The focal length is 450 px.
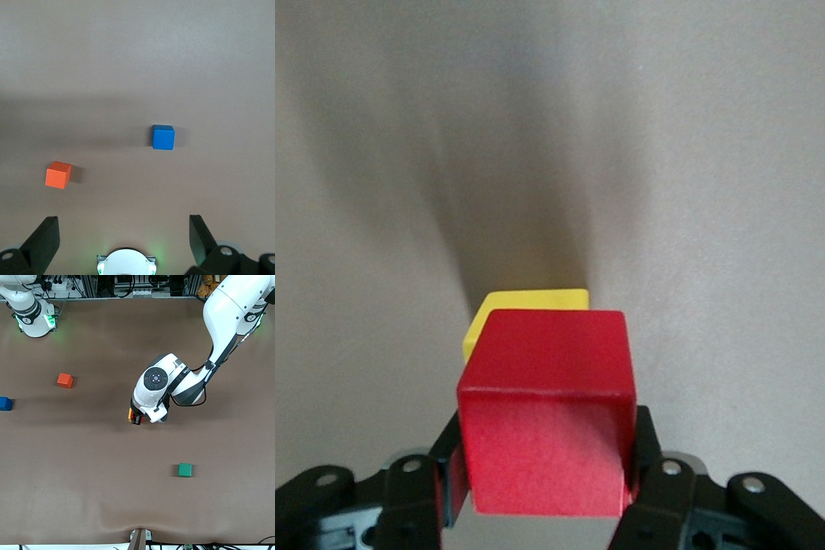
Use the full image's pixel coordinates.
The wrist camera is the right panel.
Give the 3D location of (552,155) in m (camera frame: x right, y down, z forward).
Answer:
(0.001, -0.051, 0.190)

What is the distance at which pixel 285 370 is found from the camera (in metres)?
0.24

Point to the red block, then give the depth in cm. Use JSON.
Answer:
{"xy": [545, 418], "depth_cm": 12.1}

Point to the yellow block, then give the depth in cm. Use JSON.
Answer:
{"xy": [527, 299], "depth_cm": 20.3}

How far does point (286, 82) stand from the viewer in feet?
0.63

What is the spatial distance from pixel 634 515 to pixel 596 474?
38 millimetres

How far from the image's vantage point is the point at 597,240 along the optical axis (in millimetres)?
201

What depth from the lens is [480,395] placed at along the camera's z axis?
0.394 ft

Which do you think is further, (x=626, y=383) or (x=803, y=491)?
(x=803, y=491)

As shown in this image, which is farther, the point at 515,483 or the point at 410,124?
the point at 410,124

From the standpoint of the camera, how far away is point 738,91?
0.17 metres

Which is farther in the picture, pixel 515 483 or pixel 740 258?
pixel 740 258

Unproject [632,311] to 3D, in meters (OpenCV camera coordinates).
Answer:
(0.040, 0.017, 0.211)

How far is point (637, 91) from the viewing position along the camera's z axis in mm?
177

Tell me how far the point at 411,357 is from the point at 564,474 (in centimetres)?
13.1

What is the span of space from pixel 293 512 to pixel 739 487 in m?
0.10

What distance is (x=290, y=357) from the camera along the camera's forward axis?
9.51 inches

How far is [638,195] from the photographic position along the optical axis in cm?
19.2

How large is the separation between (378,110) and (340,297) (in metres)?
0.09
